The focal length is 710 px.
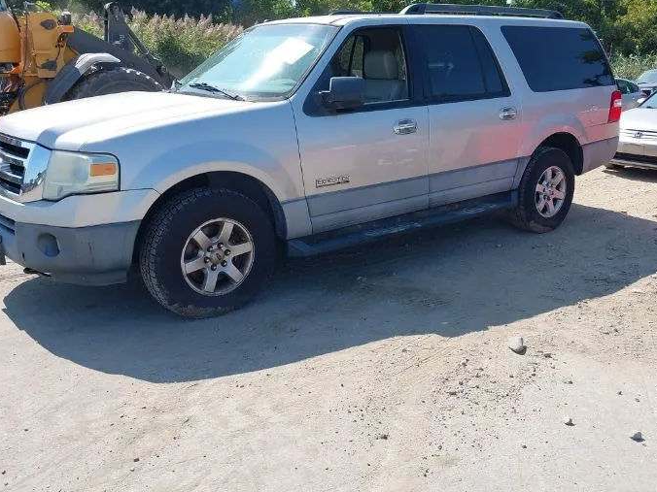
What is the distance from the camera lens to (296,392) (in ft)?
12.9

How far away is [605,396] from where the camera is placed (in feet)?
12.7

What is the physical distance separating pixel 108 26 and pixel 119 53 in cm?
114

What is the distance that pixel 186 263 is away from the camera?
4.74 metres

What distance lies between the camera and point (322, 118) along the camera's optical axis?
5.14 m

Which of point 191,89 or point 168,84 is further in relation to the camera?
point 168,84

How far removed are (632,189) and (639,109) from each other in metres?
2.19

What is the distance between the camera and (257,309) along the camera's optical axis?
16.7 feet

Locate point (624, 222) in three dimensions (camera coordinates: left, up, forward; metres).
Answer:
(-3.18, 0.25, 7.47)

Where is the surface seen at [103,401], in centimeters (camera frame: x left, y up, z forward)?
(120, -83, 387)

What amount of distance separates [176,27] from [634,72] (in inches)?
766

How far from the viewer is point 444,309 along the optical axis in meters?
5.11

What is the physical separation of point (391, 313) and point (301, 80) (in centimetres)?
183

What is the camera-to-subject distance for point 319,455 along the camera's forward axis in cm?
336

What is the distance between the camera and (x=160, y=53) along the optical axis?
21.7 m

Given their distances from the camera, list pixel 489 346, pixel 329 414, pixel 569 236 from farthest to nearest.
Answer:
pixel 569 236
pixel 489 346
pixel 329 414

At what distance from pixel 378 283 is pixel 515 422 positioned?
84.3 inches

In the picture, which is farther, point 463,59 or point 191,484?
point 463,59

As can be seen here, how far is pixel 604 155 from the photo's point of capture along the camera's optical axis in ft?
24.3

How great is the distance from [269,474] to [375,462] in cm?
49

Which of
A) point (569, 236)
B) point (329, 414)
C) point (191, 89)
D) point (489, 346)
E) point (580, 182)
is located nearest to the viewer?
point (329, 414)

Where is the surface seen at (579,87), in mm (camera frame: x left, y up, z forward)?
(-2544, 1604, 7018)

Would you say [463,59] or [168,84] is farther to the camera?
[168,84]
